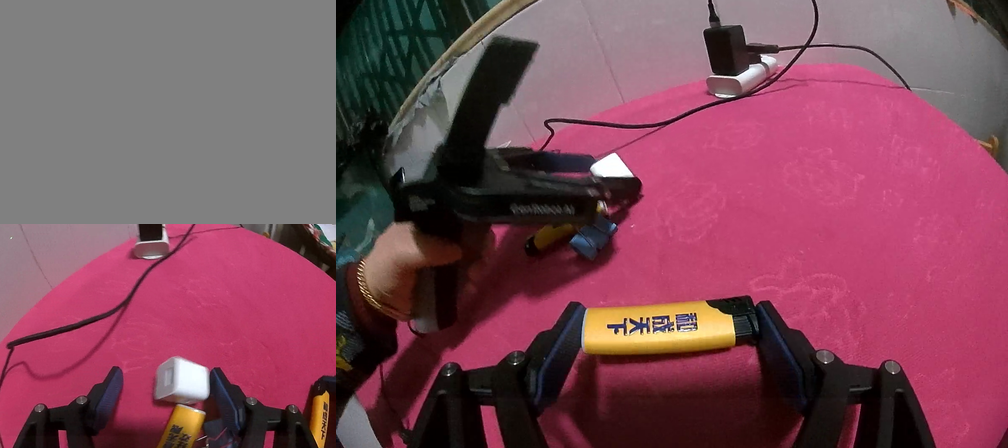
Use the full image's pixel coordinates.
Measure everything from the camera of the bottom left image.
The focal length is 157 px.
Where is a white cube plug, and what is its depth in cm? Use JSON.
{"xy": [182, 382], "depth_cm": 9.3}
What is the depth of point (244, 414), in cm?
6.6
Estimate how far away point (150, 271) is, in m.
0.210
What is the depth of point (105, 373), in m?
0.131
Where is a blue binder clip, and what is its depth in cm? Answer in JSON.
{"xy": [221, 442], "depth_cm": 8.2}
